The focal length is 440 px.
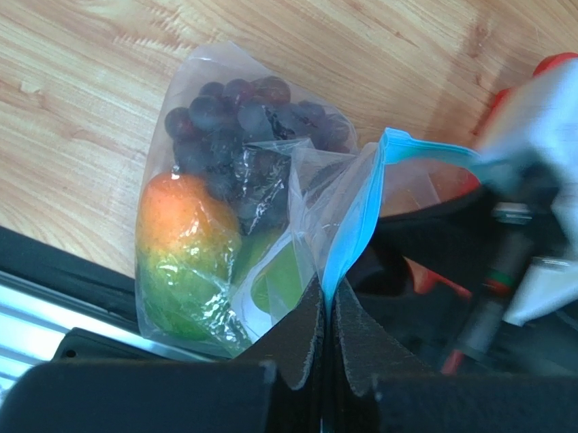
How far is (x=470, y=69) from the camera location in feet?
1.124

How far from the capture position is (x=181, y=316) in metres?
0.309

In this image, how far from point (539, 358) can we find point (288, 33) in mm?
263

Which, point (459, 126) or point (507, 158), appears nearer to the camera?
point (507, 158)

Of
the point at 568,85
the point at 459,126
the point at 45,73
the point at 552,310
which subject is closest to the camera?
the point at 568,85

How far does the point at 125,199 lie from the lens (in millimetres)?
323

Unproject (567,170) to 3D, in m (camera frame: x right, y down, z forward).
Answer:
(0.074, -0.012, 0.111)

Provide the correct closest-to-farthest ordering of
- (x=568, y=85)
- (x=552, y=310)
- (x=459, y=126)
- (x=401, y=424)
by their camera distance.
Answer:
(x=401, y=424) → (x=568, y=85) → (x=552, y=310) → (x=459, y=126)

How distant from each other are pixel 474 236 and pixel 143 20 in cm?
25.2

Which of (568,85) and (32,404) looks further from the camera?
(568,85)

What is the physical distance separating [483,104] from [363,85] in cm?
10.4

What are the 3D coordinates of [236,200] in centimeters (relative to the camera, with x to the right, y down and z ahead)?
(-3.4, -1.0, 30.3)

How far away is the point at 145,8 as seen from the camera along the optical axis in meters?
0.303

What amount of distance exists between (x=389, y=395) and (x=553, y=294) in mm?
144

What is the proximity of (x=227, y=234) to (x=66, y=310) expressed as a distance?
138 millimetres

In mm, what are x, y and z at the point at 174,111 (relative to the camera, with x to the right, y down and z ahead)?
(-76, -71, 308)

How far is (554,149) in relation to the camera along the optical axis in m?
0.110

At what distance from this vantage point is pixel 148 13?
30.4cm

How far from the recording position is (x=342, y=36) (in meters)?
0.324

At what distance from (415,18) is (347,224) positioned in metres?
0.258

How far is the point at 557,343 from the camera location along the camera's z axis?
0.517 feet

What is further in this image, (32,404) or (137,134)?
(137,134)

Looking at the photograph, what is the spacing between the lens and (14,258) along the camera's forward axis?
0.326 metres
